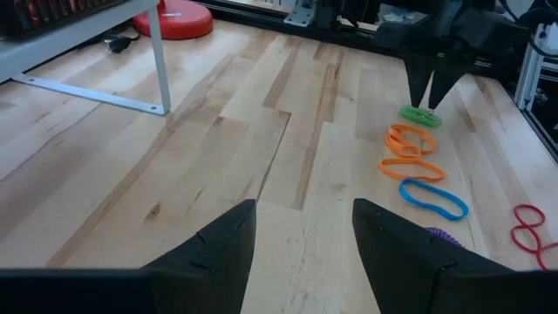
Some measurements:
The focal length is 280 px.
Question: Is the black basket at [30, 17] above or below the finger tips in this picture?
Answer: above

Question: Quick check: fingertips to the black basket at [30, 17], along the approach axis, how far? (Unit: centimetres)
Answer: 8.4

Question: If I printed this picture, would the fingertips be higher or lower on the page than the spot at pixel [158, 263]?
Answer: higher

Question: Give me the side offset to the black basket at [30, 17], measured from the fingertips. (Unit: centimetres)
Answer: left: 15.6

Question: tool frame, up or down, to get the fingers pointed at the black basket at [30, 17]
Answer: up

